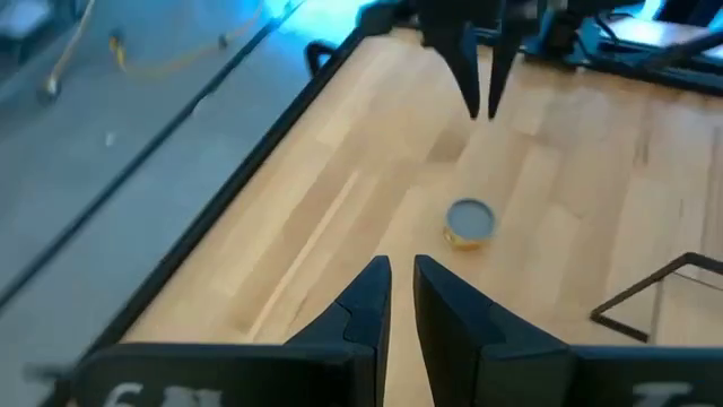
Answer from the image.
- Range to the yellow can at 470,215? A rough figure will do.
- Looks like 20 inches.
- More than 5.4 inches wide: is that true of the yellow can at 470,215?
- no
